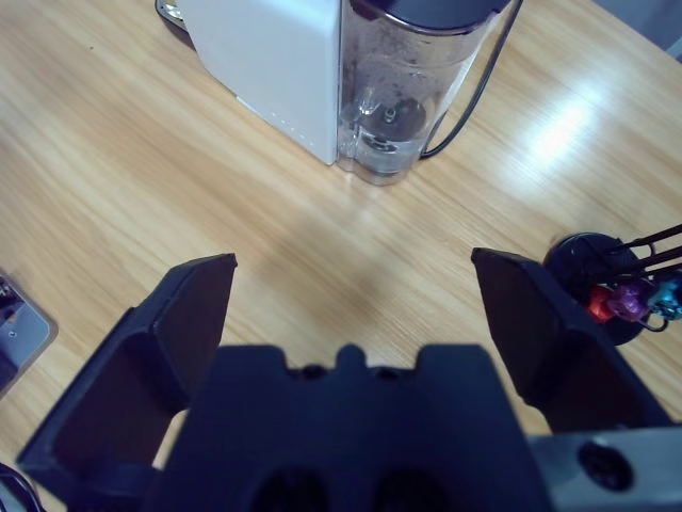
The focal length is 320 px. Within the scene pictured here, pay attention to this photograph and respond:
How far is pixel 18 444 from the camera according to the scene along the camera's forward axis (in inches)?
9.79

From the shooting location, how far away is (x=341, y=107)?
0.786 ft

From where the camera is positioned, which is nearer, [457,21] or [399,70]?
[457,21]

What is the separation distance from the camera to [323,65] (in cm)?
20.3

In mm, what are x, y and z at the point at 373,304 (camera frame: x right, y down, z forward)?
(22, 31, 296)

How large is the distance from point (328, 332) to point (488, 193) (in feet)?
0.709

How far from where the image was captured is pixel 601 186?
0.339m

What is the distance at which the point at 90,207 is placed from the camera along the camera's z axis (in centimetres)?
29.7

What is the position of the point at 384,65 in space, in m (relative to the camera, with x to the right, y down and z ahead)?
(0.020, -0.120, 0.185)

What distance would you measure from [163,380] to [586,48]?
1.790 ft

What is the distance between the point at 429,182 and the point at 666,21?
7.147ft

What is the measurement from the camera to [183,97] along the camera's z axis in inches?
12.93

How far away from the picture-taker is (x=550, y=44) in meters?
0.378

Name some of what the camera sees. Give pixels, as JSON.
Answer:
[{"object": "dark-lidded clear water tank", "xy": [410, 91]}]

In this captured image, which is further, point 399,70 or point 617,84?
point 617,84

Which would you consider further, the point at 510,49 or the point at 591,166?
the point at 510,49

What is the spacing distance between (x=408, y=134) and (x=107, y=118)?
1.002 feet

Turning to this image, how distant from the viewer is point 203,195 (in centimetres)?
30.7
